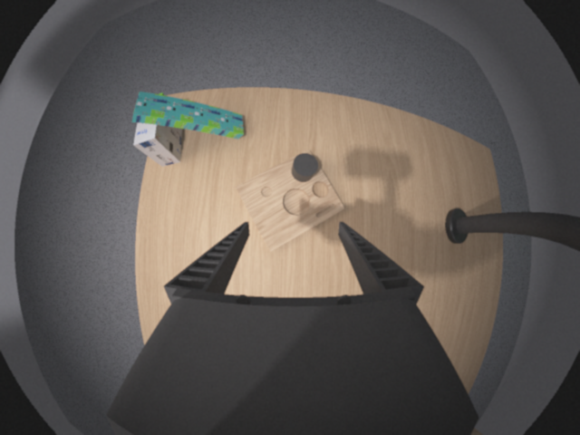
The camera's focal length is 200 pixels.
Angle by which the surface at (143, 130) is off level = 0 degrees
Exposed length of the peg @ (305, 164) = 3.3cm
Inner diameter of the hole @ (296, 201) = 4.8cm
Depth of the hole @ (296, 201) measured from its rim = 1.0cm
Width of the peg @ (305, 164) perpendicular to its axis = 4.2cm
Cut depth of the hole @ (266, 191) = 0.5cm
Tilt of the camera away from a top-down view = 8 degrees
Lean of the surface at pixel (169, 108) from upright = 49 degrees
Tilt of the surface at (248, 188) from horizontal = 0 degrees
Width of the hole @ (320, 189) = 3.1cm
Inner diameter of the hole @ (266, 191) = 1.9cm
